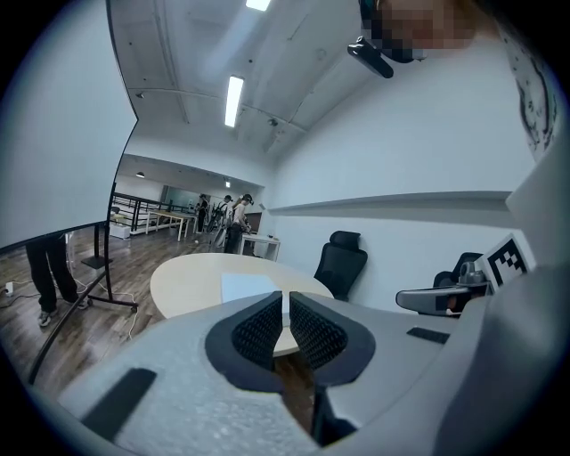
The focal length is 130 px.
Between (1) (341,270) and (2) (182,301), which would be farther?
(1) (341,270)

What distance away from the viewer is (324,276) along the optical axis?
128.7 cm

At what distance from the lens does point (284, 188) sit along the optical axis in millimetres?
2864

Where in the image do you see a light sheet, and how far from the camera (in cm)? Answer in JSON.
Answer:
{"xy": [248, 288], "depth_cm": 51.2}

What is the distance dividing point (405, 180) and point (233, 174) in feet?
12.011

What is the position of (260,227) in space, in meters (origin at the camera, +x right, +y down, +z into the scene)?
(-0.647, 0.035, 3.844)

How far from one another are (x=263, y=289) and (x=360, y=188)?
1.180m

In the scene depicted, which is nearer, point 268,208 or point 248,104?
point 248,104

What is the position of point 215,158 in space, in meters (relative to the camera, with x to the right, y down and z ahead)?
(-1.811, -1.847, 3.223)

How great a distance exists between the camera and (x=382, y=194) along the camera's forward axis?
0.925m

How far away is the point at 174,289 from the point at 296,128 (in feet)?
9.688

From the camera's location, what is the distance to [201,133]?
2.979 metres

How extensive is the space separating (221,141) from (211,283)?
398.4 centimetres

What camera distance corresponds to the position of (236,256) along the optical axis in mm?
1108

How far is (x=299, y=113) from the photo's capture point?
200.3cm

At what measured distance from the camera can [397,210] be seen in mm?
908

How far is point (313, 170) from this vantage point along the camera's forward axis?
6.313ft

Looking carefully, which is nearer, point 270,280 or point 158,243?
point 270,280
